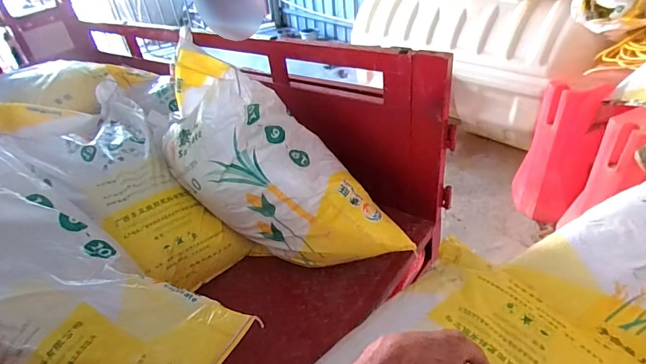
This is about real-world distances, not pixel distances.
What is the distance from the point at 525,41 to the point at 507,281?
2.02 meters

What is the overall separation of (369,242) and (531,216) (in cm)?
152.9

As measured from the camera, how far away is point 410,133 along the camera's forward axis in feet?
3.98

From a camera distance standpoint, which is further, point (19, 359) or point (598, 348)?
point (598, 348)

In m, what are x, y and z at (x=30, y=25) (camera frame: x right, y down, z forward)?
(-1.695, -0.904, 2.280)

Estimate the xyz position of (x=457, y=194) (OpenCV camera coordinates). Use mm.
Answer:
(834, 76, 2523)

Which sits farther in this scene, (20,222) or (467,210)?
(467,210)

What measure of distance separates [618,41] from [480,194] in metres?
1.04

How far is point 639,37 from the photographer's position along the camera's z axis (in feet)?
6.79

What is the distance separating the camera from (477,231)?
2237mm

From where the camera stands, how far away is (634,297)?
3.186 ft

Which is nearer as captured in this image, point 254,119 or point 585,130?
point 254,119

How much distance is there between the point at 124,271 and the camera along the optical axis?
877mm

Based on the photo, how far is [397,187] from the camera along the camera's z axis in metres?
1.31

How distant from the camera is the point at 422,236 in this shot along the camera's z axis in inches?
51.76

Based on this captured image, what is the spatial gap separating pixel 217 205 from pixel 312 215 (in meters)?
0.27

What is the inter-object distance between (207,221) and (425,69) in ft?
2.42

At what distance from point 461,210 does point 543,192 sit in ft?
1.41

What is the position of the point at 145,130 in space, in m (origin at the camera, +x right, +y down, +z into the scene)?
(-0.591, -0.171, 1.319)

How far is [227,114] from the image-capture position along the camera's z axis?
104.0cm

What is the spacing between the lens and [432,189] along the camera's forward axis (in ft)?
4.15

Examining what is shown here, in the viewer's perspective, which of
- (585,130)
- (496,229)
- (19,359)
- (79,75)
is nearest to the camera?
(19,359)

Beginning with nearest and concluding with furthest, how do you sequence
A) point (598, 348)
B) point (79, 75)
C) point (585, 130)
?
point (598, 348)
point (79, 75)
point (585, 130)
